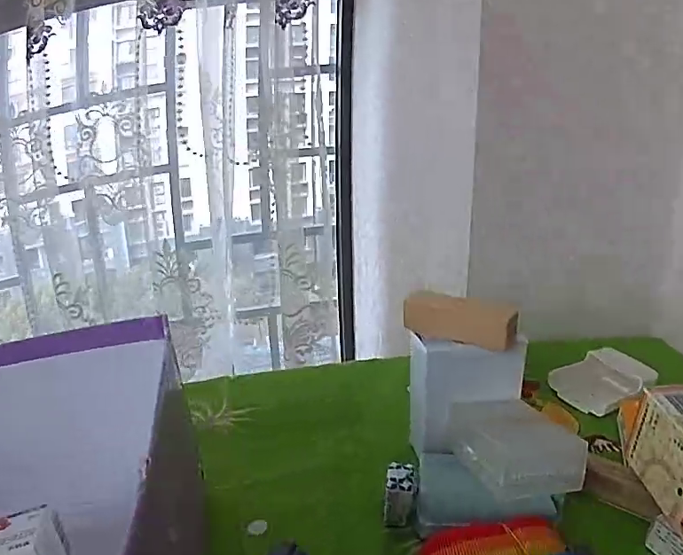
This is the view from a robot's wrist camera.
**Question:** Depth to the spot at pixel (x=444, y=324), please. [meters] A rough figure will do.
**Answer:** 0.31m.

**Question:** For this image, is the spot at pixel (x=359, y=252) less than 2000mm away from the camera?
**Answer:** Yep.

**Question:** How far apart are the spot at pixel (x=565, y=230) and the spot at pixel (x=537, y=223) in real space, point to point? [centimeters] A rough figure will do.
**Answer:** 3cm.

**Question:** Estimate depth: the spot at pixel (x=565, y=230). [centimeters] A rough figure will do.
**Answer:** 48cm.

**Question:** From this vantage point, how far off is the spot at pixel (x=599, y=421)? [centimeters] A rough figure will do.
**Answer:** 37cm.

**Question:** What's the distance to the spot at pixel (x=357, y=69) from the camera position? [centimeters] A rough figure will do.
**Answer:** 90cm.

